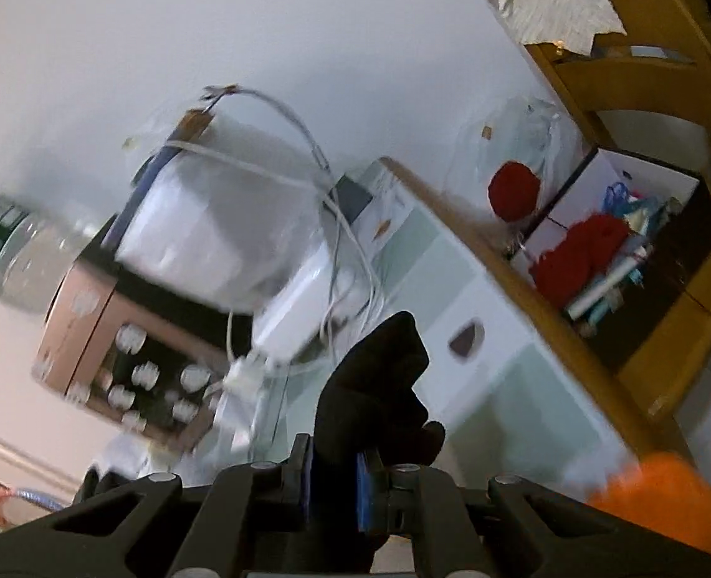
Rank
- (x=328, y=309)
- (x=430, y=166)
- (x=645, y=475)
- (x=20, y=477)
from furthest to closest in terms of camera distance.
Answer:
(x=20, y=477) > (x=430, y=166) > (x=328, y=309) > (x=645, y=475)

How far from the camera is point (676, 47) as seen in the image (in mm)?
414

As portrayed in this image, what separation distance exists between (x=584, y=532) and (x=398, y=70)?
828 millimetres

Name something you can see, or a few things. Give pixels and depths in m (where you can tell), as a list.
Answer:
- brown box (126, 363): 0.696 m
- black garment (377, 382)

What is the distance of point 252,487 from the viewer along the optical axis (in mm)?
84

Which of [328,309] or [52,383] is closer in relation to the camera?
[328,309]

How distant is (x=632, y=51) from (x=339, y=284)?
566 millimetres

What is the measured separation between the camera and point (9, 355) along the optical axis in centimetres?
88.1

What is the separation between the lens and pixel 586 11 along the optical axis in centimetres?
51.8

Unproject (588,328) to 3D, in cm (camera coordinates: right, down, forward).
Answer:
(30.7, 4.5, 55.4)

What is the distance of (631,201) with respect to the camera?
68.2 cm

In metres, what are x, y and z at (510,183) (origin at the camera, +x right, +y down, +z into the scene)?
(0.254, -0.178, 0.721)

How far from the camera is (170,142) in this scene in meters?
0.491

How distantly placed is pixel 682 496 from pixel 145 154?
751 mm

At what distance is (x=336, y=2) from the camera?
0.699m

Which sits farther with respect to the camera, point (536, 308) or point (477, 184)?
point (477, 184)

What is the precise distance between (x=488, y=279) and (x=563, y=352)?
0.365 ft

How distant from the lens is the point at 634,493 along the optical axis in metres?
0.187
